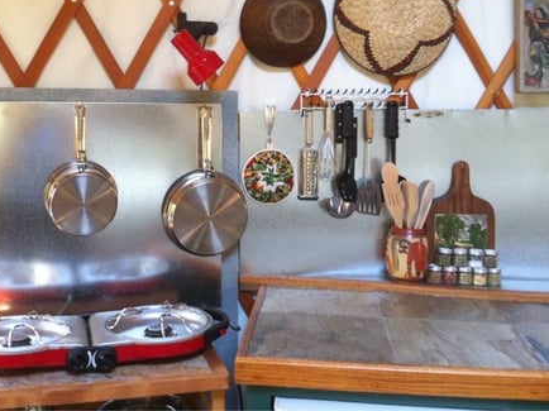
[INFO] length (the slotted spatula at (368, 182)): 0.30m
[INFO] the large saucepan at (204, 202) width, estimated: 0.22m
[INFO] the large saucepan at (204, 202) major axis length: 0.40m
